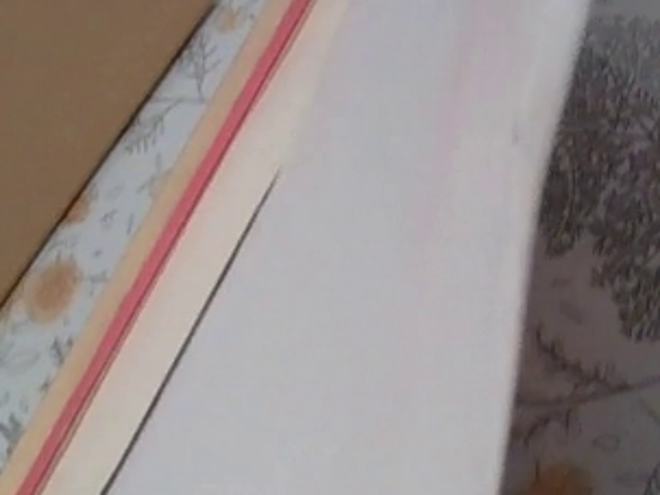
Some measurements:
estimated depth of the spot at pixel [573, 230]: 26.4 cm
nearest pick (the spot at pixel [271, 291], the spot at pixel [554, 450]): the spot at pixel [554, 450]
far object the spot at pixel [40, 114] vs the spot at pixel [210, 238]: the spot at pixel [40, 114]
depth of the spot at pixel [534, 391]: 25.0 cm
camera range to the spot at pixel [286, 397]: 27.5 cm
